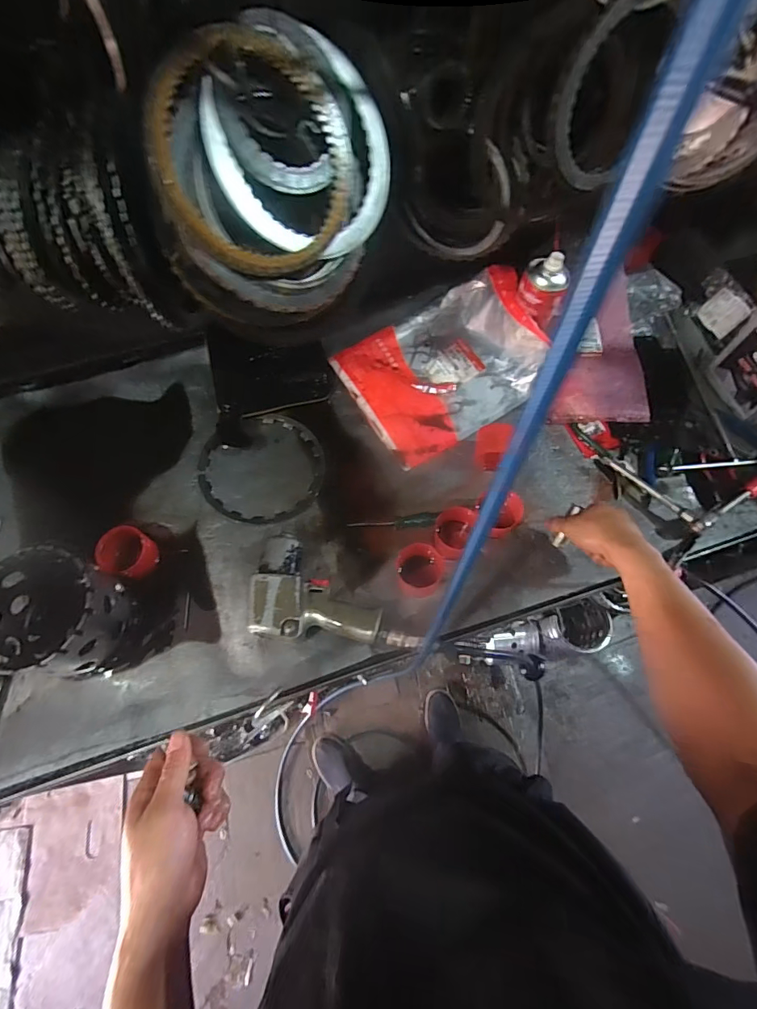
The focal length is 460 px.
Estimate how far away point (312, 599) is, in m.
0.592
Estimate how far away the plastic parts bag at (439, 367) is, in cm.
76.8
